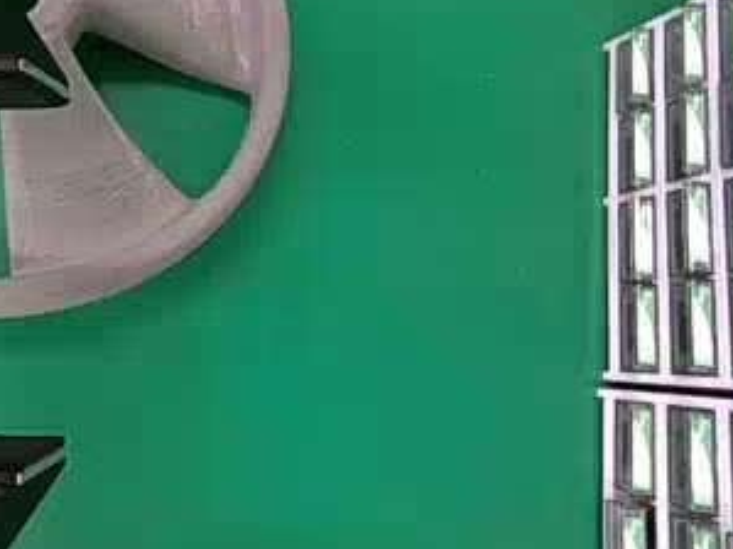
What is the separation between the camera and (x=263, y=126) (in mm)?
270

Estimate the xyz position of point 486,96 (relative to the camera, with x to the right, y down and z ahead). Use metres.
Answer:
(0.097, -0.145, 0.443)

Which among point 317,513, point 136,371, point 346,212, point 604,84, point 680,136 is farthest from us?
point 604,84

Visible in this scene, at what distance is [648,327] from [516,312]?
0.360 ft

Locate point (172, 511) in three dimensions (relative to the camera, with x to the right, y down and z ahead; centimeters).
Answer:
(-10.4, 12.7, 27.3)

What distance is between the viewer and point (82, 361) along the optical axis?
261 mm

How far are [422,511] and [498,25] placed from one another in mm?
393

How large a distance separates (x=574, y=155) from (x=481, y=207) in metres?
0.126

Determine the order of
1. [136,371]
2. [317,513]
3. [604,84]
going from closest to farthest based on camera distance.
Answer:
[136,371] < [317,513] < [604,84]

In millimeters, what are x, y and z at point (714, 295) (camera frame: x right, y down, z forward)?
(251, 15, 409)

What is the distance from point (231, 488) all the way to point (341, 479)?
0.072 meters

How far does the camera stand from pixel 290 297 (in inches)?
12.89

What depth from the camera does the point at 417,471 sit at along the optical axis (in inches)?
14.26

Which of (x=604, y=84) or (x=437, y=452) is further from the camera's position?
(x=604, y=84)

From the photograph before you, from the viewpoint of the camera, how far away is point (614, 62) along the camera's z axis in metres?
0.513

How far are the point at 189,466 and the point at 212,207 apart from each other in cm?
14.4

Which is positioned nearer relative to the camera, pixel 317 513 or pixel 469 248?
pixel 317 513

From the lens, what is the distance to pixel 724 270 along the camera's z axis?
407 mm

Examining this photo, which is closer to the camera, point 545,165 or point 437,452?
point 437,452

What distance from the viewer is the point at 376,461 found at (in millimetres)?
346

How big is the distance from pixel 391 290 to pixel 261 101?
0.157 meters

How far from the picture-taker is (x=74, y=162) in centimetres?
24.6

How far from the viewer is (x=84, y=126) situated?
0.247 m
